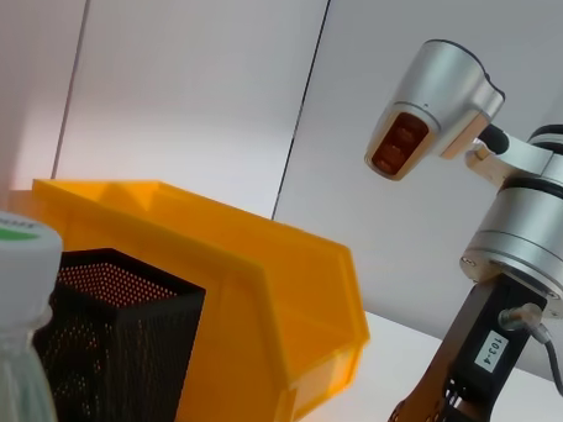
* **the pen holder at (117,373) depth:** 34.9 cm
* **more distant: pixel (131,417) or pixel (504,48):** pixel (504,48)
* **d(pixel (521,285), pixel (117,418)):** 21.4 cm
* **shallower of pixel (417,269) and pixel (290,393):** pixel (290,393)
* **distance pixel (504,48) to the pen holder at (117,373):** 61.1 cm
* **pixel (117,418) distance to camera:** 36.1 cm
